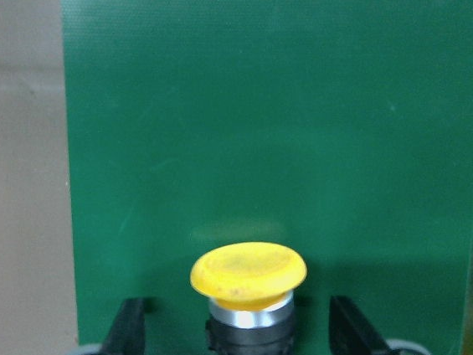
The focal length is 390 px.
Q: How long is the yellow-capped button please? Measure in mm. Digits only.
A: 38
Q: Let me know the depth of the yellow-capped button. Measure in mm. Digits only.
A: 125
